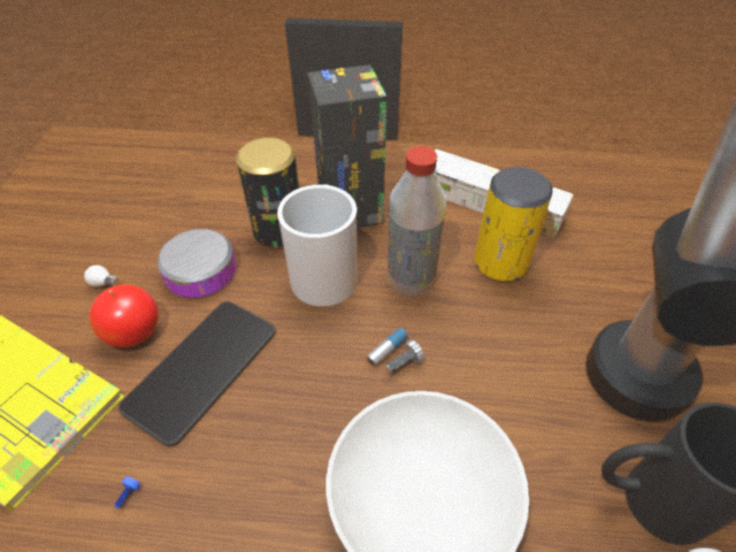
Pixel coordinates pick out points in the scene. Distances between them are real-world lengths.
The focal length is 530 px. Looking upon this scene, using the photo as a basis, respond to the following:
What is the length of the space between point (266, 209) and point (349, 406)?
246 mm

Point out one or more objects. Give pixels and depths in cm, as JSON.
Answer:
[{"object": "box", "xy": [351, 137], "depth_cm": 58.1}, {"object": "bulb", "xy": [100, 277], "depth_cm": 60.6}, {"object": "bowl", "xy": [426, 478], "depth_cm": 46.7}, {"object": "battery", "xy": [386, 346], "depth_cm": 54.8}]

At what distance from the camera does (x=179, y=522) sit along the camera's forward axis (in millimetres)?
447

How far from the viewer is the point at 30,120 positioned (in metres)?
2.224

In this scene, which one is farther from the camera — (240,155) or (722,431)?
(240,155)

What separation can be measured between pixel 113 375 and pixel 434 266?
1.172ft

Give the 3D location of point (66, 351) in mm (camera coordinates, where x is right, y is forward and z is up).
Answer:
(-322, 562, -80)

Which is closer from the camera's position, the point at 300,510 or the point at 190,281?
the point at 300,510

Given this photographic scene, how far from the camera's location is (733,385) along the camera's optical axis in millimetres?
531

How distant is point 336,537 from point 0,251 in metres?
0.549

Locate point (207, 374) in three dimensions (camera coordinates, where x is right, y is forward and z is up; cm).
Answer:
(-16.2, 53.3, -9.9)

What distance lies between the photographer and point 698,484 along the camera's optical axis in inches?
14.50

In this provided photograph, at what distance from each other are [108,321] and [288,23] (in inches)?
61.63

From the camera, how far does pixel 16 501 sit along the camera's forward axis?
18.01 inches

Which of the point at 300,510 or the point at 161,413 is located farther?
the point at 161,413

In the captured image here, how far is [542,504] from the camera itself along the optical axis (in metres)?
0.456

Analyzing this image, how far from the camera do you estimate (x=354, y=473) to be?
45.5 cm

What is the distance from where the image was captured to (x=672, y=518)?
0.408 m
